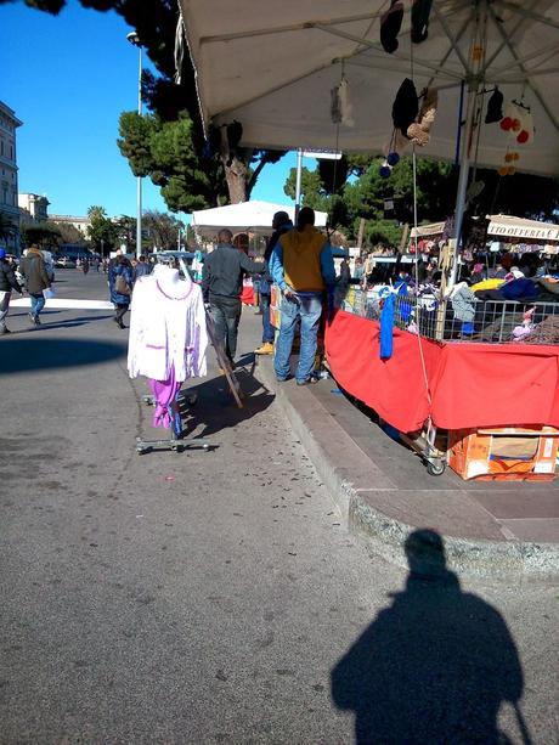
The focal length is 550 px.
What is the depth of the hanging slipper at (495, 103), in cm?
571.9
